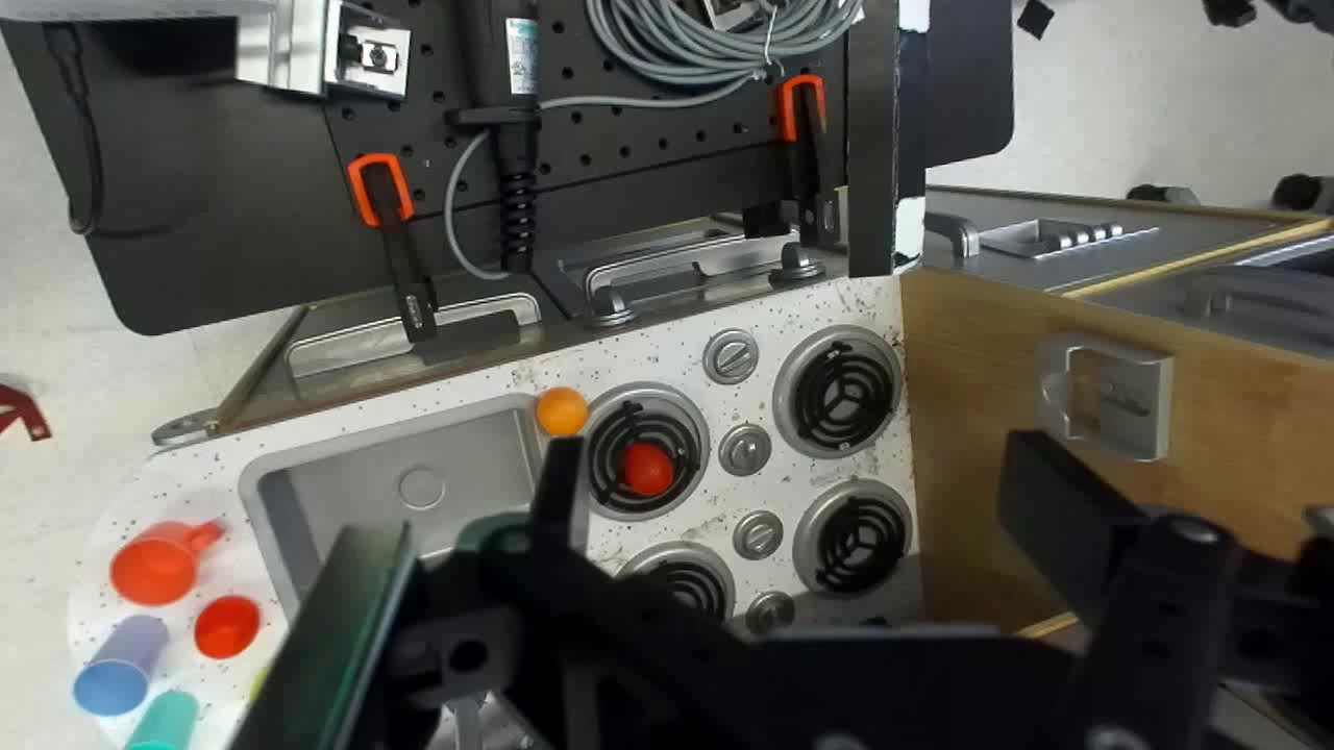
Imagine a barrier running down the right edge of the frame. Which would be nearer to it sideways, the red ball located at (646, 461) or the blue cup located at (113, 678)?

the red ball

If you trim the photo inward from its right edge, which gets cut off first, the orange cup located at (154, 564) or the red ball located at (646, 461)?

the red ball

When adding a border on one side to centre the blue cup located at (113, 678), which side is left without a border, right or left?

right

Measuring in pixels up from the bottom edge of the photo, is the blue cup located at (113, 678) at a greater height than the orange cup located at (154, 564)?

no

